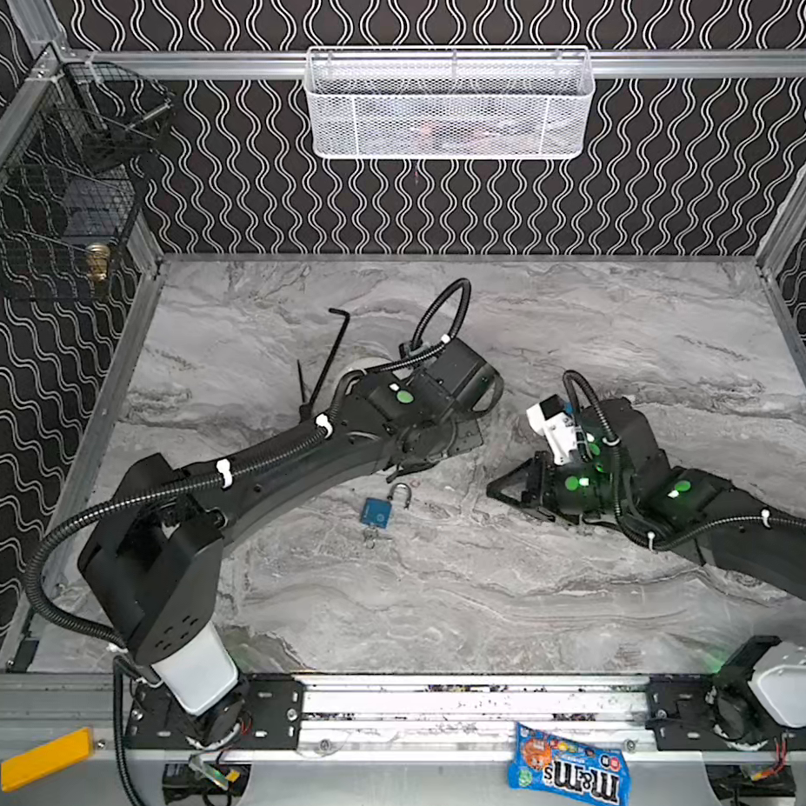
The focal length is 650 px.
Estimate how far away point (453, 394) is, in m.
0.65
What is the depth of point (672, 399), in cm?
103.7
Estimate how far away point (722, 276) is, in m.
1.20
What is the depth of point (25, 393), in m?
0.89
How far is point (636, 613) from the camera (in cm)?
83.3
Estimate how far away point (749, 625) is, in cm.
82.2
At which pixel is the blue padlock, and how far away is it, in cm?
(375, 511), 91.2 cm
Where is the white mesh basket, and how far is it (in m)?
(370, 111), 1.046 m
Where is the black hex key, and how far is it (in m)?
(336, 343), 1.095 m
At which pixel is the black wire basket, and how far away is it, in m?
(64, 203), 0.924 m
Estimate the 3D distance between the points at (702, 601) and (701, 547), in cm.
31.1
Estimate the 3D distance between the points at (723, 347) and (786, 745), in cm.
58.3
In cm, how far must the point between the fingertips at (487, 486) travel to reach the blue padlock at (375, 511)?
18.9
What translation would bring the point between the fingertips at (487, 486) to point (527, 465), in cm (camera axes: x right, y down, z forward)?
4.3, -3.6, -4.6
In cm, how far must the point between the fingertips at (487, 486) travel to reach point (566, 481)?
12.2
